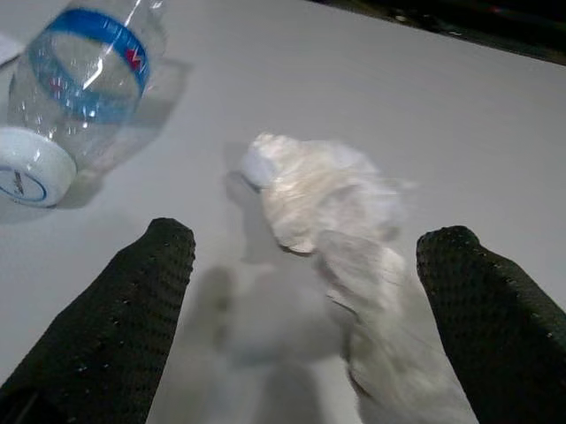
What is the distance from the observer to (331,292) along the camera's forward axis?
16.5 cm

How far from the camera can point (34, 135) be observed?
0.503 feet

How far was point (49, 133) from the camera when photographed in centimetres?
16.7

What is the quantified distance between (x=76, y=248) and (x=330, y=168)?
0.418 ft

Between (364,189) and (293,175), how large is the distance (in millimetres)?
37

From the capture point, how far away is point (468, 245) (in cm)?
8.4

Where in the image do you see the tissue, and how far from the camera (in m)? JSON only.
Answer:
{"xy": [328, 199], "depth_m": 0.174}

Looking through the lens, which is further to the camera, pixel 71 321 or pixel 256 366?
pixel 256 366

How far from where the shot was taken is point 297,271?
175 mm

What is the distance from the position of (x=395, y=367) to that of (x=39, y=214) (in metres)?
0.174

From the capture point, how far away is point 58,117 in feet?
0.551

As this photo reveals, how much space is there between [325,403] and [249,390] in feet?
0.100

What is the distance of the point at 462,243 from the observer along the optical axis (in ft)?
0.279

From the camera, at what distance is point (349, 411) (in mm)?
140

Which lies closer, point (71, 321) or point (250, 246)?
point (71, 321)

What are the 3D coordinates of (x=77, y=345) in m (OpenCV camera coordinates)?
(-0.033, 0.022, 0.057)

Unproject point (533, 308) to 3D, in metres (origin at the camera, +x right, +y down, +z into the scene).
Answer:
(0.044, 0.017, 0.062)
